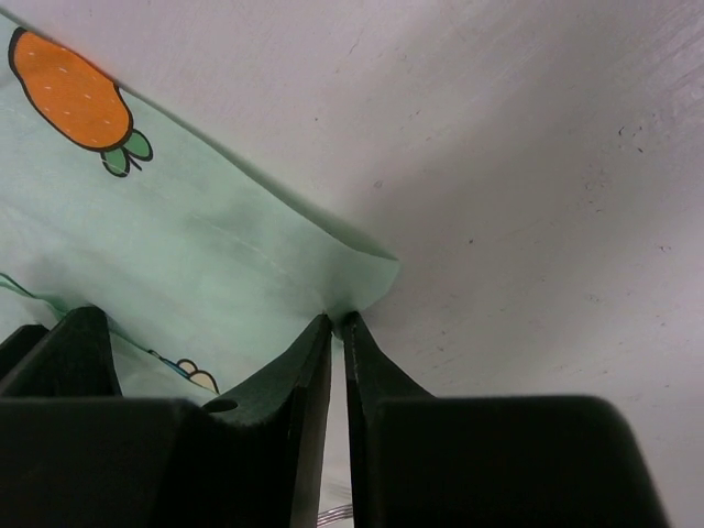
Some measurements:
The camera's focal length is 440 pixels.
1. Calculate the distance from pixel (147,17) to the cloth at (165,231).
Looks like 66 mm.
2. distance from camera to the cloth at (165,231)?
It's roughly 145 mm from the lens.
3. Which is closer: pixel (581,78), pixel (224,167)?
Pixel (581,78) is closer to the camera.
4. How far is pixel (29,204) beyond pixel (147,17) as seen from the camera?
Approximately 55 mm.
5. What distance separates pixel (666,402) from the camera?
Maybe 131 mm.
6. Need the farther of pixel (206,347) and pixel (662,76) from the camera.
Pixel (206,347).
